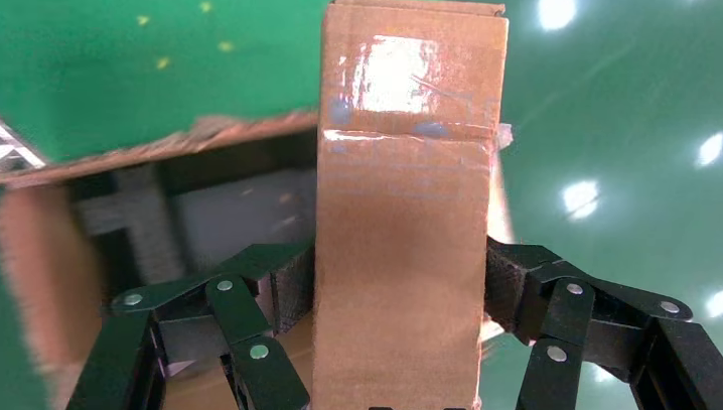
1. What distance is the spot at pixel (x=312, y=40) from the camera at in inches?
About 22.1 inches.
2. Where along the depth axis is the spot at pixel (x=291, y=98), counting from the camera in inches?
About 22.1 inches.
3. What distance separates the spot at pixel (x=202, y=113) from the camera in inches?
About 21.1 inches.
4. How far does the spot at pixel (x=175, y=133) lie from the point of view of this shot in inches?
About 20.7 inches.
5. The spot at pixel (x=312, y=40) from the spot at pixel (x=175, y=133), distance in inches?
About 8.1 inches.
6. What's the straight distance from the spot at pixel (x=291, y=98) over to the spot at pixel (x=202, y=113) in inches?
About 4.3 inches.
